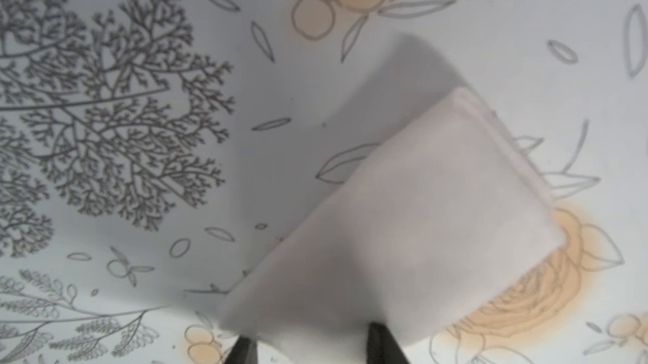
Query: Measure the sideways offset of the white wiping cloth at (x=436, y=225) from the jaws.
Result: Right 31mm.
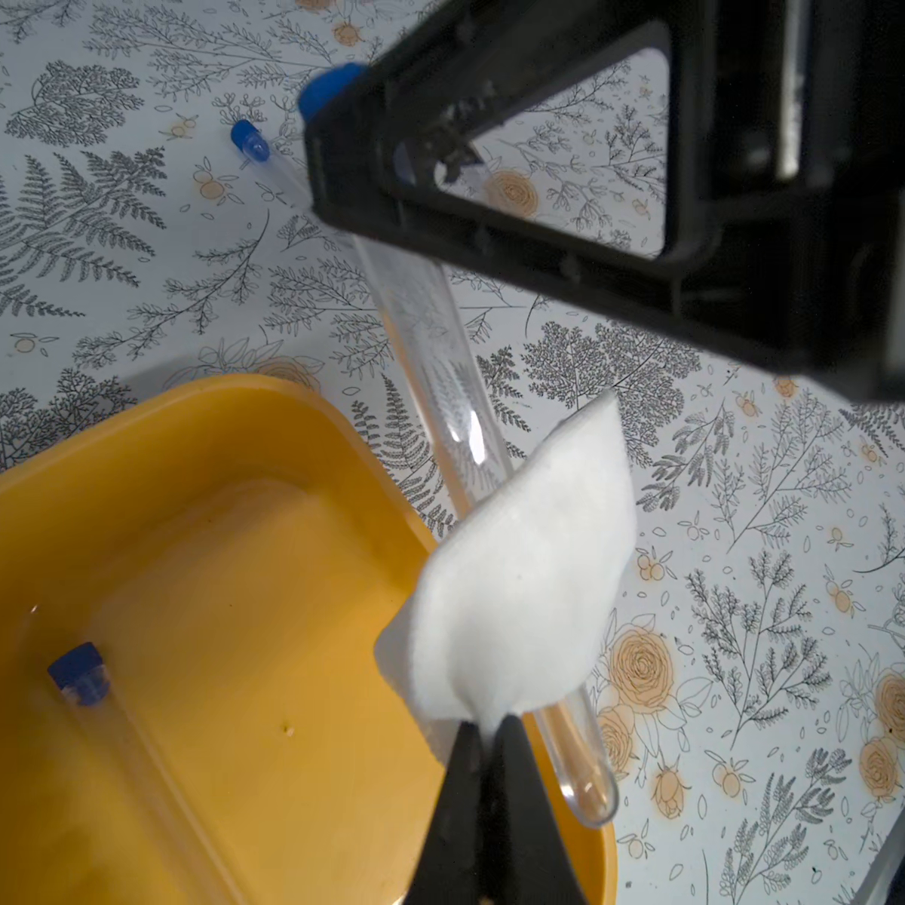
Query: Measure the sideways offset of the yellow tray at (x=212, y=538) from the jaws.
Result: Left 125mm.
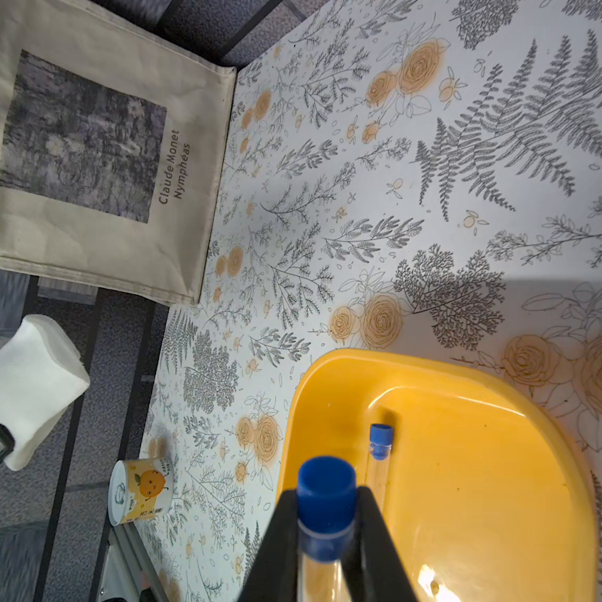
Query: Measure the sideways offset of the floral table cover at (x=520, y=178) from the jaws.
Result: Right 119mm.
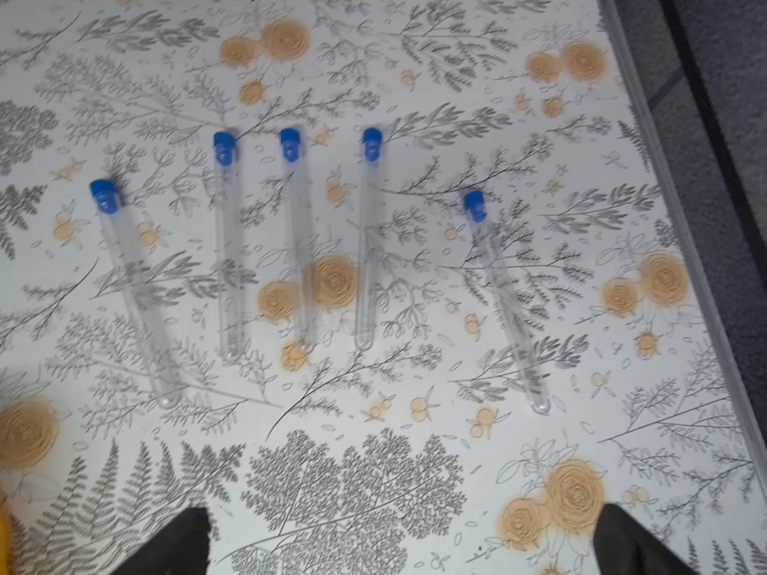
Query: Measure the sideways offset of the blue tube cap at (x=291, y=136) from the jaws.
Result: Left 81mm.
